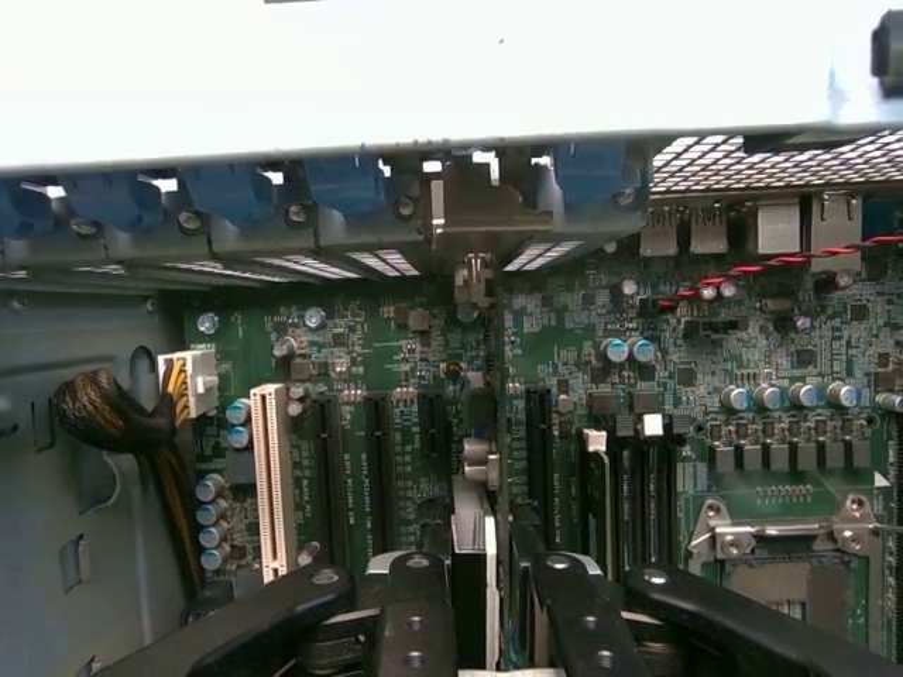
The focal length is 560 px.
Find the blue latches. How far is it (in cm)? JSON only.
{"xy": [347, 182], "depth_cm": 9.1}
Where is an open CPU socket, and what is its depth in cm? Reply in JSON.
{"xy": [783, 566], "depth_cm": 21.5}
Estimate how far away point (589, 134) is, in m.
0.063
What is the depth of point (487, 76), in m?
0.062
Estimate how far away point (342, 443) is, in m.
0.216
